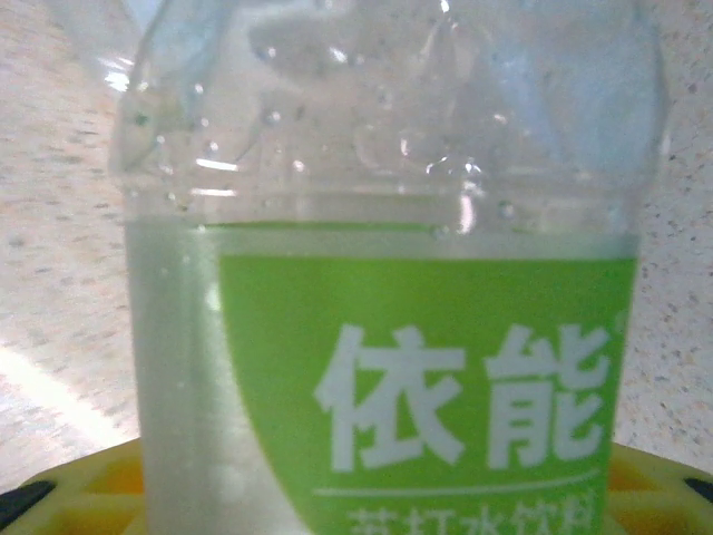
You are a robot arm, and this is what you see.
Give me the depth of pixel (159, 23). Answer in m. Digits only.

0.154

How far is pixel (51, 435) from me, looking through this camera (m)? Digits only.

0.158

So how far is pixel (51, 435) from pixel (546, 107) (m)? Digits only.

0.225

